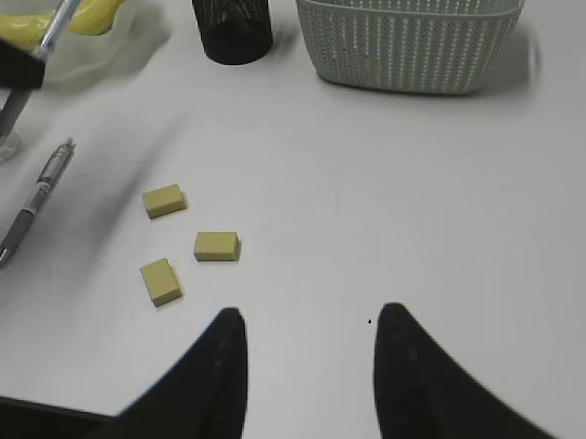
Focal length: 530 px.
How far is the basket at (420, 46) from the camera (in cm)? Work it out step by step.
True span ~ 17.2 cm
Edge pixels: (306, 46), (501, 46)
Apparent span = 501 - 306 = 195 px
Distance = focal length * true span / apparent span = 530 * 17.2 / 195 = 46.7 cm
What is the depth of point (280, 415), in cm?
33.1
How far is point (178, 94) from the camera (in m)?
0.531
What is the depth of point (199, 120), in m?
0.505
